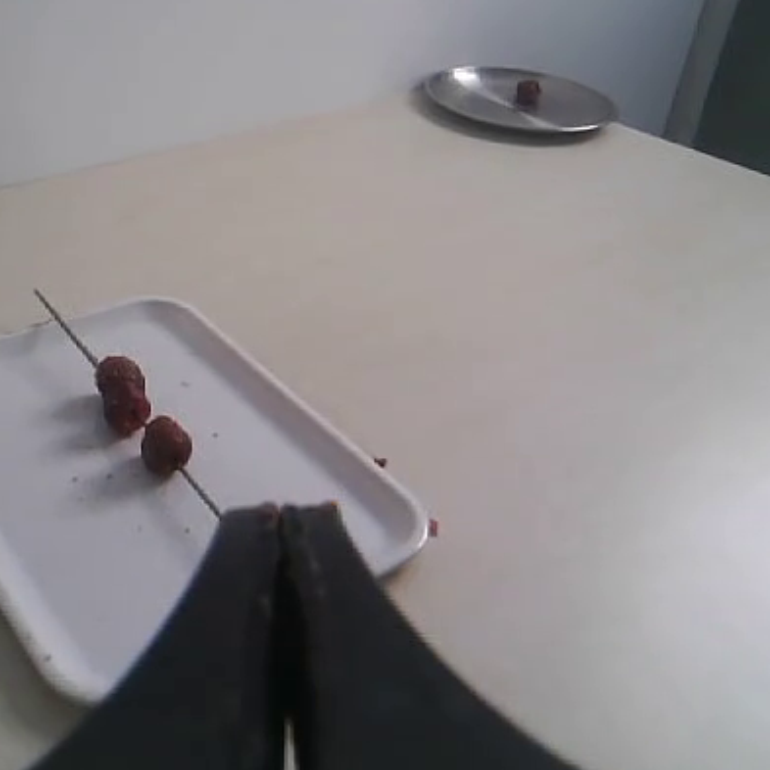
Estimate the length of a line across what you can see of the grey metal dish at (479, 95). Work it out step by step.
Actual size ≈ 19.8 cm
Opposite edges: (423, 86), (615, 114)
Size in pixels = √((615 − 423)² + (114 − 86)²) = 194 px
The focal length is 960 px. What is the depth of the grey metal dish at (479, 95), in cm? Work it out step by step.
Distance = focal length × actual size / size in pixels = 960 × 19.8 / 194 = 98.0 cm
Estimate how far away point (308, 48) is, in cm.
90.6
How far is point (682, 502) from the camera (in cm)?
49.8
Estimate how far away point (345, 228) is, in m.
0.75
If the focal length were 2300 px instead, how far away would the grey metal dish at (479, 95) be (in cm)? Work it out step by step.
Distance = focal length × actual size / size in pixels = 2300 × 19.8 / 194 = 234.7 cm
